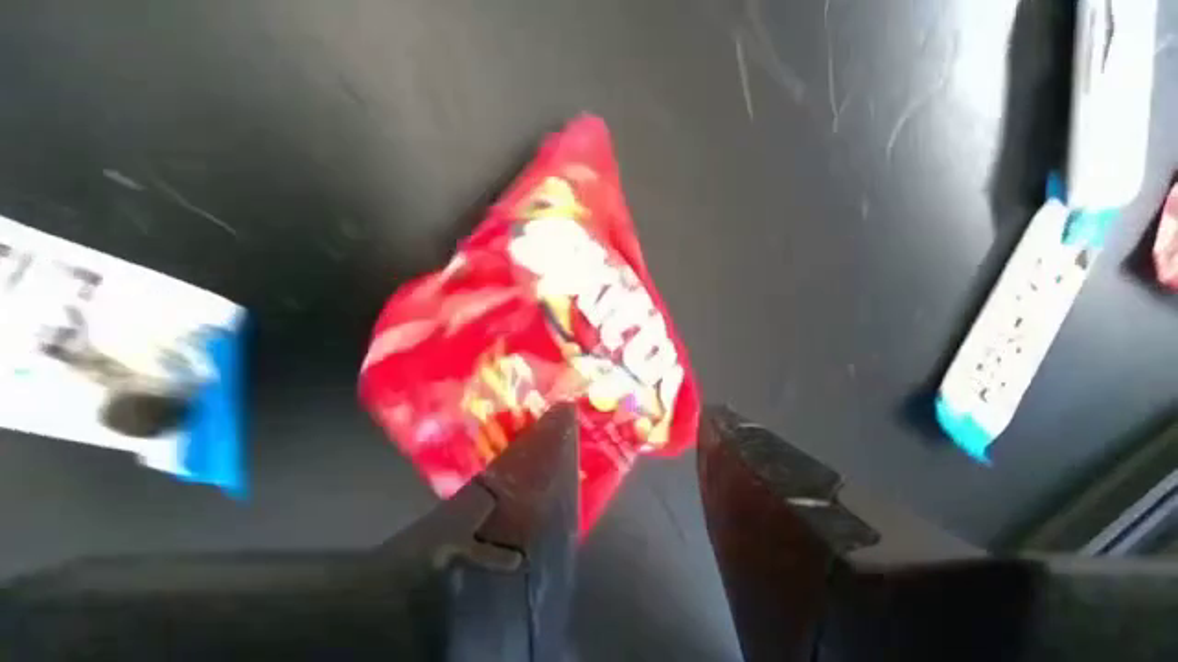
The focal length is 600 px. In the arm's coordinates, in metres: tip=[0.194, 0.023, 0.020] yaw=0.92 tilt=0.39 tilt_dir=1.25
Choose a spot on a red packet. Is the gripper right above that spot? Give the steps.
Red packet: at (536, 350)
Where the gripper would land: (626, 415)
Offset right in the picture: about -0.016 m
Offset up in the picture: about 0.013 m
Picture right, in the arm's axes = (cos(yaw), sin(yaw)) = (cos(0.92), sin(0.92)) = (0.606, 0.796)
Picture up, in the arm's axes = (-sin(yaw), cos(yaw)) = (-0.796, 0.606)
Move = offset right * picture right + offset up * picture up = -0.016 * (0.606, 0.796) + 0.013 * (-0.796, 0.606) = (-0.020, -0.005) m
Target = tip + move = (0.194, 0.023) + (-0.020, -0.005) = (0.174, 0.018) m
Distance to move = sqrt((-0.020)^2 + (-0.005)^2) = 0.021 m
Lined up (within 0.02 m)? 0.021 >= 0.02, so no
